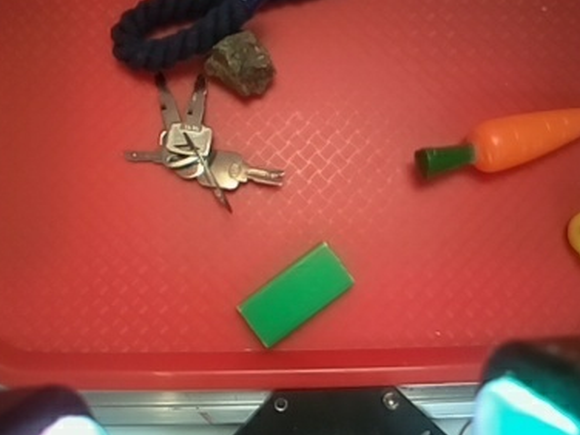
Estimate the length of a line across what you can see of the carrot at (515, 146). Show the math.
True span ≈ 2.9 cm
Edges: (508, 117), (521, 166)
Span in the image = √((521 − 508)² + (166 − 117)²) = 51 px
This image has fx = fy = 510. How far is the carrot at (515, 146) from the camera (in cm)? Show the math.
Distance from the camera = focal length × true span / span in the image = 510 × 2.9 / 51 = 29.0 cm
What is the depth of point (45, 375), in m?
0.269
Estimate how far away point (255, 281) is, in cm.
29.0
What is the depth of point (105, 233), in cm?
28.8
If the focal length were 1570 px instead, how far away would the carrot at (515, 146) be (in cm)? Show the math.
Distance from the camera = focal length × true span / span in the image = 1570 × 2.9 / 51 = 89.3 cm
